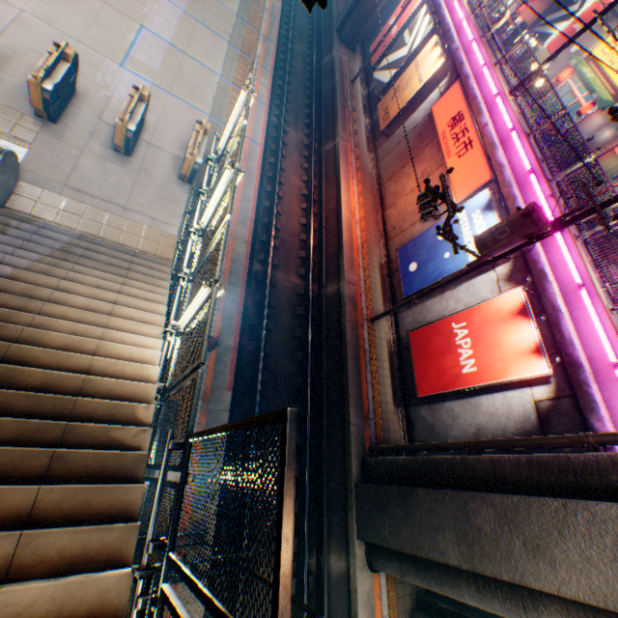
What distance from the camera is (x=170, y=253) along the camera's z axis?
31.6 ft

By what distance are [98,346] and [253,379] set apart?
6.14m

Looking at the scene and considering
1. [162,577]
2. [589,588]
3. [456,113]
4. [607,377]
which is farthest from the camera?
[456,113]

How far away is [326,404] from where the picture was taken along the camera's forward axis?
12.0m

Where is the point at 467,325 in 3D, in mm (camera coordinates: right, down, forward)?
(5390, 573, 10484)

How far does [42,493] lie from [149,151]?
10.7m

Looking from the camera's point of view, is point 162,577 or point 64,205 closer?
point 162,577

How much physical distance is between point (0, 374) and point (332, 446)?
963 centimetres

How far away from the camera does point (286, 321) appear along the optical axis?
1267 cm

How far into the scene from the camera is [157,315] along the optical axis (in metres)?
6.76

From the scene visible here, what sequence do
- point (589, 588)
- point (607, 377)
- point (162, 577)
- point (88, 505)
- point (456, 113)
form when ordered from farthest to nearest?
point (456, 113) > point (607, 377) > point (589, 588) > point (88, 505) > point (162, 577)

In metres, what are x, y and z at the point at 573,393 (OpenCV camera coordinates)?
(6.97, 2.23, 8.16)

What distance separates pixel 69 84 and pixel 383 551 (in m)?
16.6

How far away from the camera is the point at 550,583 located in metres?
5.60

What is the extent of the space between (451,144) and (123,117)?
42.9 ft

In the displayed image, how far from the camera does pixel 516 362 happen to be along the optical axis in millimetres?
8930

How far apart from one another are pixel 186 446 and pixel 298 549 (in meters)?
8.63

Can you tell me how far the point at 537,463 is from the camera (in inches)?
259

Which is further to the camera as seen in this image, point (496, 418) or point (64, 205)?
point (496, 418)

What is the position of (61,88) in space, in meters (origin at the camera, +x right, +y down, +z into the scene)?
(-6.98, -6.21, 8.70)

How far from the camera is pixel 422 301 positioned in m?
13.3

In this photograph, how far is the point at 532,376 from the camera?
8516 millimetres

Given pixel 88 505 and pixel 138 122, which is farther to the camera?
pixel 138 122
